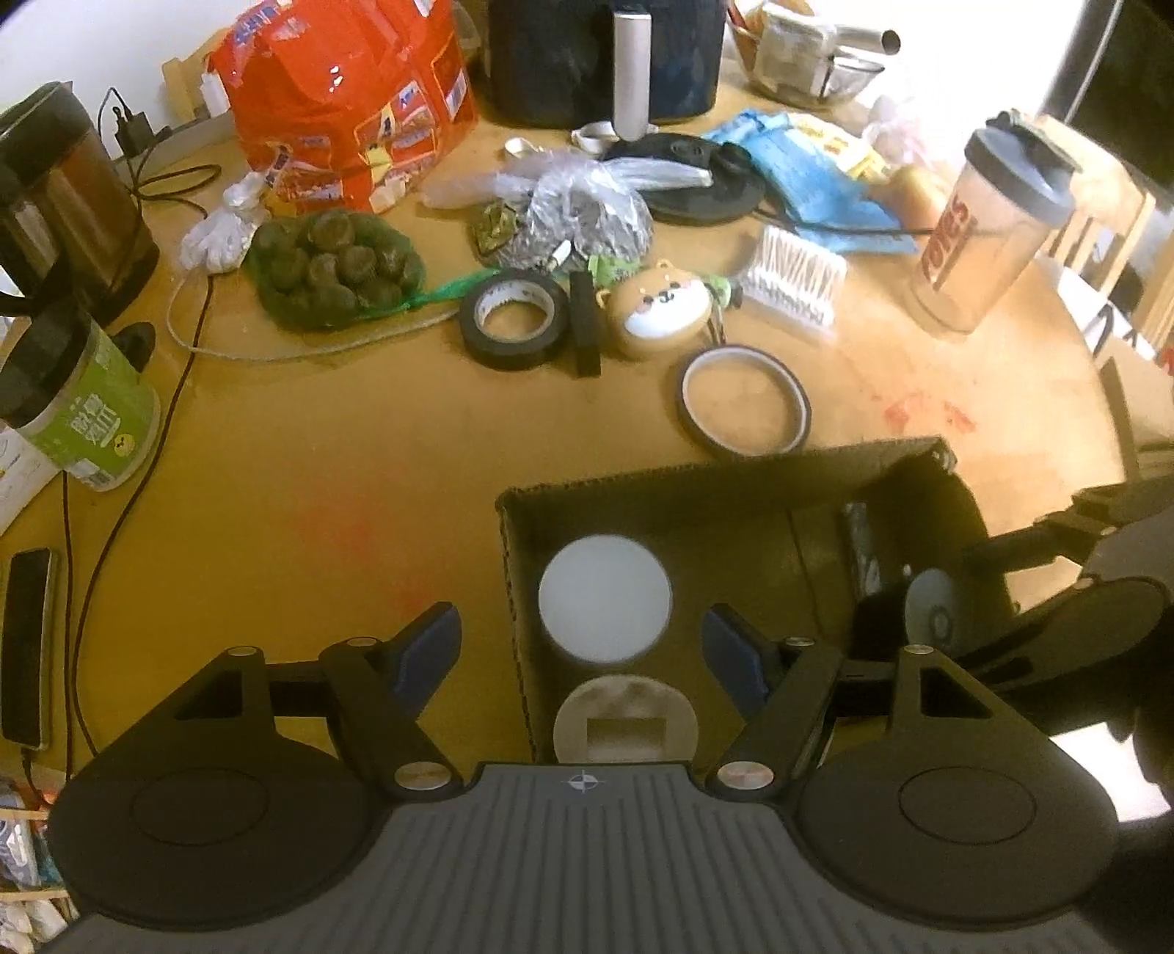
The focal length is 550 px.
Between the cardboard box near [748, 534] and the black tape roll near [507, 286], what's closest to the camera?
the cardboard box
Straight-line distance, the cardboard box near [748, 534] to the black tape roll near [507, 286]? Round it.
21 centimetres
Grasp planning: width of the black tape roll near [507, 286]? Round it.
7 centimetres
